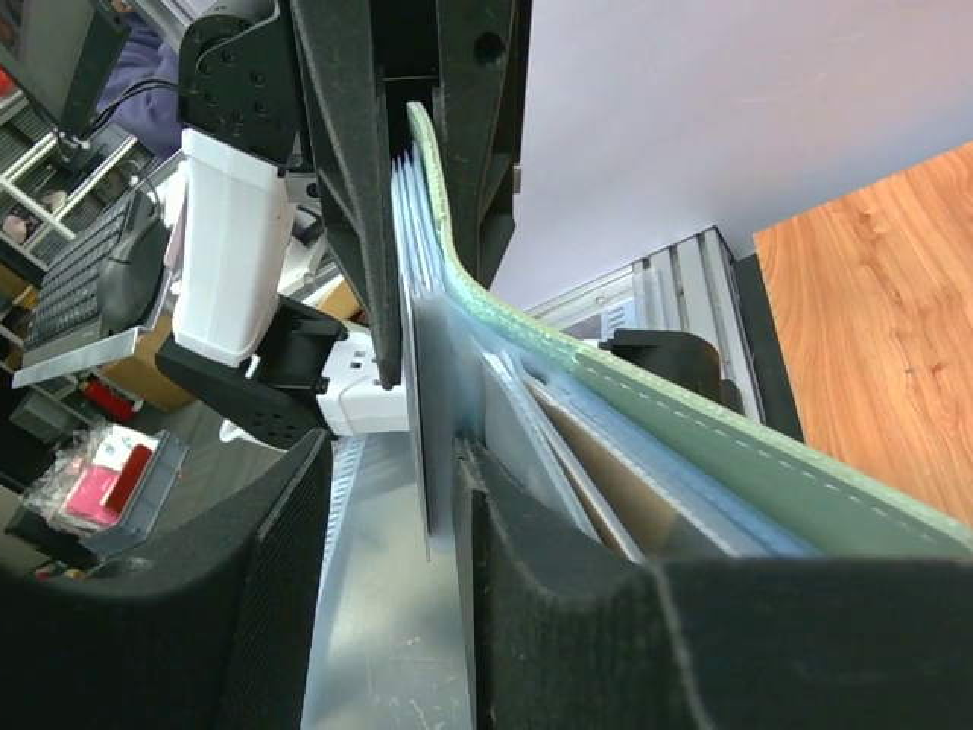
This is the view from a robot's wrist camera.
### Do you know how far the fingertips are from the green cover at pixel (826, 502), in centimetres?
Approximately 8.5 centimetres.

